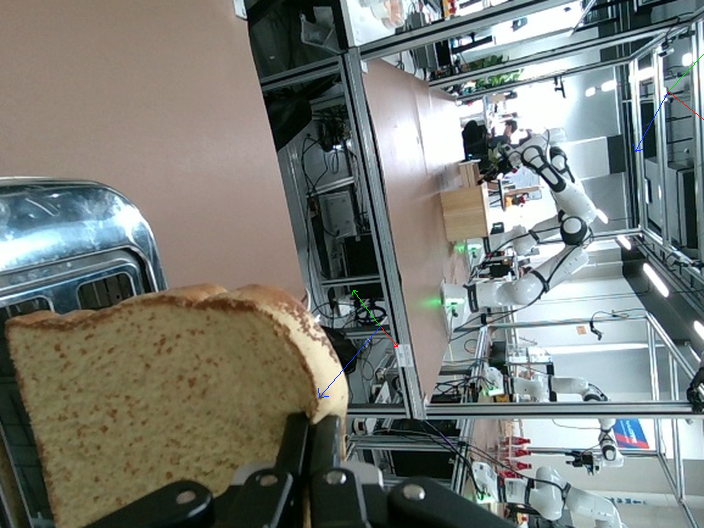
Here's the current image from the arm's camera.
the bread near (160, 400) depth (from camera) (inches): 6.3
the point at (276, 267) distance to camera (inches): 30.7
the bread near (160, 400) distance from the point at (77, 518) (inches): 2.5
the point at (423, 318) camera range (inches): 67.6
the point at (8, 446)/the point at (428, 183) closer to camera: point at (8, 446)
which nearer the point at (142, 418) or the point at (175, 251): point at (142, 418)
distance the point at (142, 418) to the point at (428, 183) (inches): 79.4
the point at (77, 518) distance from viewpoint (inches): 6.8
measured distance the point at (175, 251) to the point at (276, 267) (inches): 9.1
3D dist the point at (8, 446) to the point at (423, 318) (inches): 62.0
